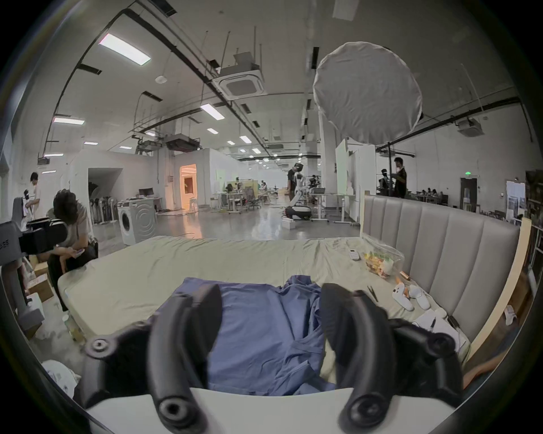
<question>Check which of point 345,208 and point 264,179 is farther from the camera.</question>
<answer>Point 264,179</answer>
<question>How far is it from point 166,282 over to point 250,263 (m)? No need to be exact.</question>
<answer>0.5 metres</answer>
<question>From where this photo was taken, how far away is point 338,257 (m)? No need to be exact.</question>
<answer>0.9 metres</answer>
<question>What's the range from the camera to point 250,263 (m)? No need to be exact.</question>
<answer>0.9 metres</answer>
<question>If I drew a straight line from point 285,218 to point 338,257, how long would it be (m)? No need to be exact.</question>
<answer>2.8 metres</answer>
